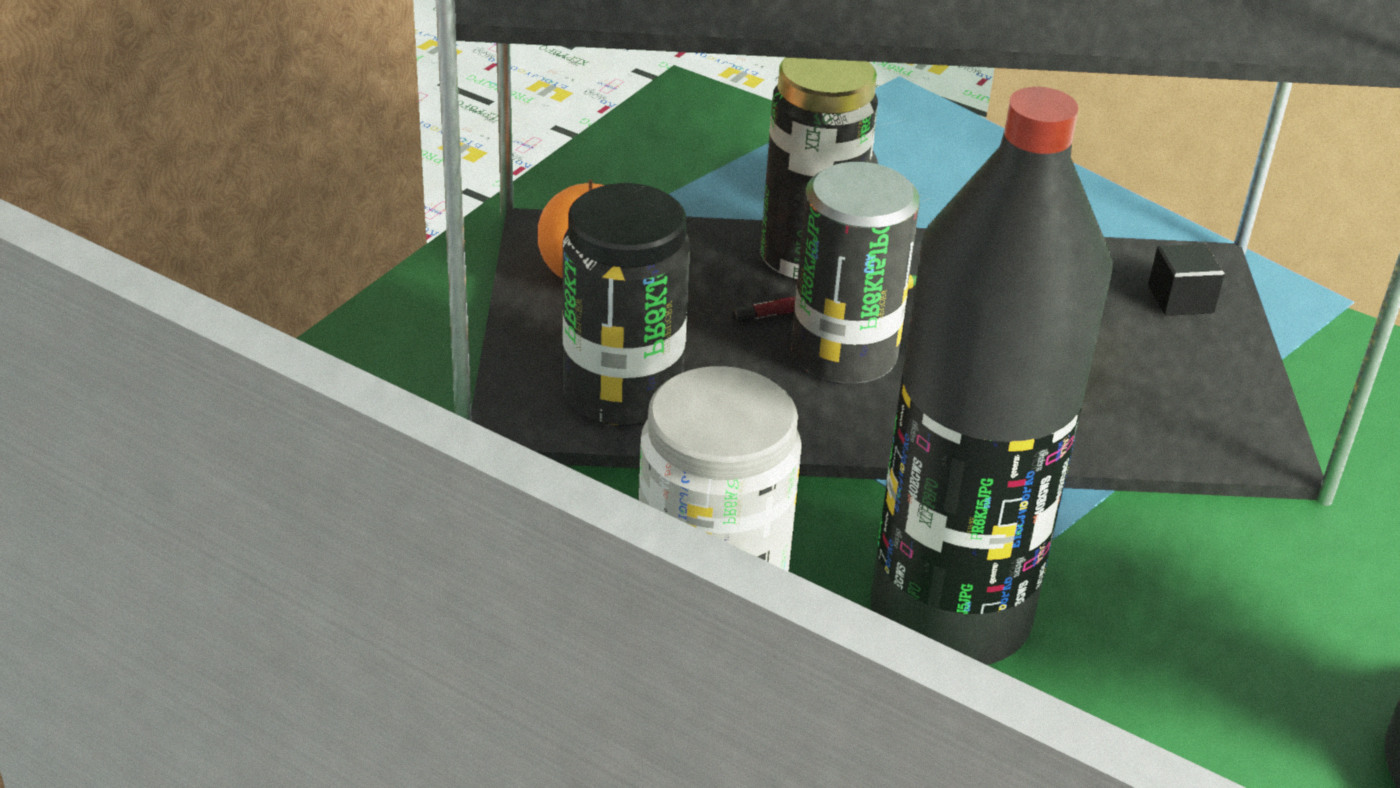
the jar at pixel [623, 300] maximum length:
6 inches
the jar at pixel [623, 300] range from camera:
41 inches
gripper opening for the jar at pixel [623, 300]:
3 inches
